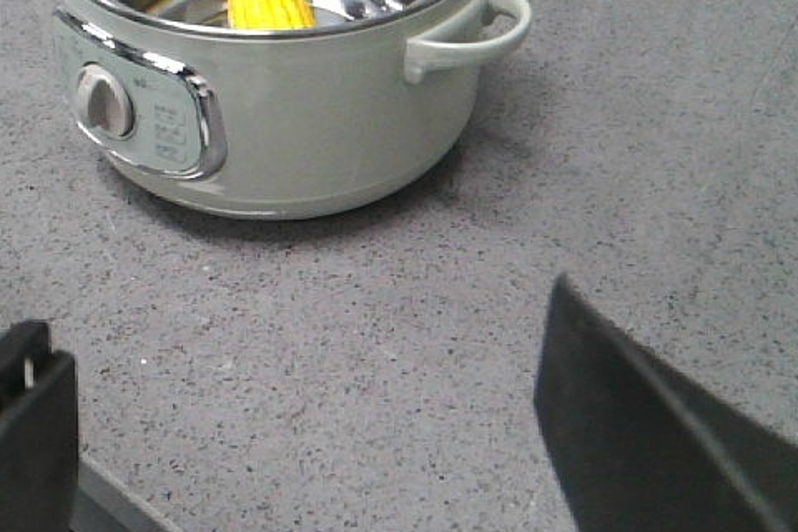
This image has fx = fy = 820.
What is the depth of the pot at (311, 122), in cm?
41.0
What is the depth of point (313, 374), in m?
0.39
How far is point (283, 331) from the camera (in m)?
0.41
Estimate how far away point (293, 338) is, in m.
0.40
